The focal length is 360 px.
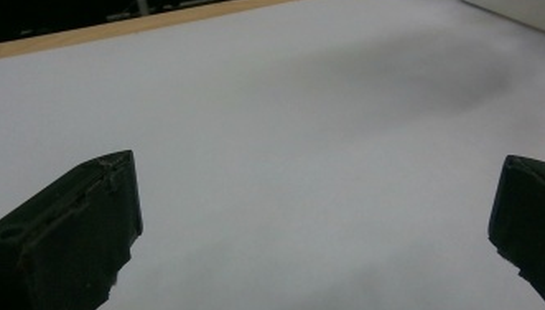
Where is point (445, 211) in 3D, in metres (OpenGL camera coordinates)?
(0.097, -0.032, -0.198)

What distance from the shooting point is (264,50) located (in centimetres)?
34.6

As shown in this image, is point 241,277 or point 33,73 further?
point 33,73

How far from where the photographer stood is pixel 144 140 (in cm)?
24.8

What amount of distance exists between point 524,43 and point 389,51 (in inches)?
5.59

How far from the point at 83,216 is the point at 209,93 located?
23.2cm

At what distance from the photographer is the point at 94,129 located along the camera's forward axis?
0.846 ft

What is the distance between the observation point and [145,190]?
0.700 ft

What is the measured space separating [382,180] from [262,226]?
80 millimetres

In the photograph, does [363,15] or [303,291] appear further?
[363,15]

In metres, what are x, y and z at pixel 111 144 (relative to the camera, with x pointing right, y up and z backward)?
(-0.110, 0.007, -0.245)

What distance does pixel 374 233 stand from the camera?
188 millimetres

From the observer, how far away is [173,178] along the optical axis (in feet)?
0.72

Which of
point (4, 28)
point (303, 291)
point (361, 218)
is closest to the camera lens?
point (303, 291)

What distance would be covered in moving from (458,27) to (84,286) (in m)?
0.43

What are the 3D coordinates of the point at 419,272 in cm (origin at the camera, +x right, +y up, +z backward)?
(7.1, -5.7, -17.1)

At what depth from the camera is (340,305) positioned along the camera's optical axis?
0.16m

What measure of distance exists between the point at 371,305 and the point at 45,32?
2.02m

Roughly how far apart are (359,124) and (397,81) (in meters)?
0.07

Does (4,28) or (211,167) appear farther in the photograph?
(4,28)

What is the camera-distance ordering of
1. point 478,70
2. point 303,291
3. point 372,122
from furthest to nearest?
1. point 478,70
2. point 372,122
3. point 303,291

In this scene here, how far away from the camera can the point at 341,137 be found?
246mm

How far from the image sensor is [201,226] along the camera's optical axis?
0.19 meters
